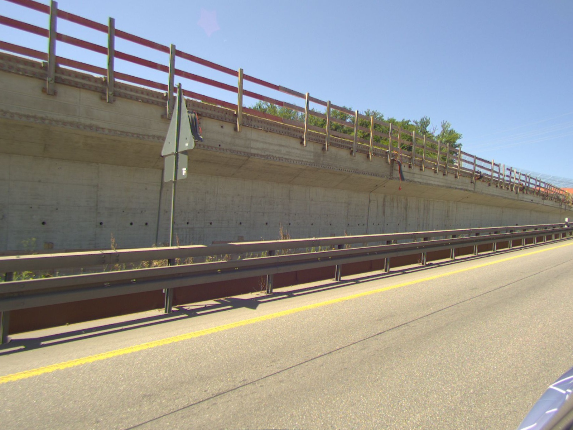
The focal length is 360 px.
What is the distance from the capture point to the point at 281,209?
1281cm

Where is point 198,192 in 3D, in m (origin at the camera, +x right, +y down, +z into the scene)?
(-2.63, -0.65, 10.53)

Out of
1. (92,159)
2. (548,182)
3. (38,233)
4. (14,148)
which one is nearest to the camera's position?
(14,148)

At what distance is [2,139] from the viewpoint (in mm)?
7026

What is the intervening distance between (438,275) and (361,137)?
6.87 metres

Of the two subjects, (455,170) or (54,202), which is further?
(455,170)

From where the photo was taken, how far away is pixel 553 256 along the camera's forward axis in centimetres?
1259

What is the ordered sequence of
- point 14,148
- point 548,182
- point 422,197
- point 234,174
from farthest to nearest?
point 548,182, point 422,197, point 234,174, point 14,148

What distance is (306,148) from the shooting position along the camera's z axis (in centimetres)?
1205

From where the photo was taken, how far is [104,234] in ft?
28.9

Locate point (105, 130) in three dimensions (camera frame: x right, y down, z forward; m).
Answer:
(-4.04, -1.80, 7.78)

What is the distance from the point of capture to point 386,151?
50.5 feet

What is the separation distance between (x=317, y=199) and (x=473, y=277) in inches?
266

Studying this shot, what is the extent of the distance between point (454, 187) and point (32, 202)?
19816mm

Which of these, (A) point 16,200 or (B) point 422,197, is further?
(B) point 422,197

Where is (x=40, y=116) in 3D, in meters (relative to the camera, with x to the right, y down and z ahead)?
(-4.93, -1.89, 6.94)

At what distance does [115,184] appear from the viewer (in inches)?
352

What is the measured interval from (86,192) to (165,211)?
80.5 inches

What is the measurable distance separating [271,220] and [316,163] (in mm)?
2453

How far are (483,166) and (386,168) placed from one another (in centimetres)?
1133

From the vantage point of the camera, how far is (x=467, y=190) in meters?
21.7

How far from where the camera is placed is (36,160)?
7770 millimetres

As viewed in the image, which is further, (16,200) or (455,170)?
(455,170)
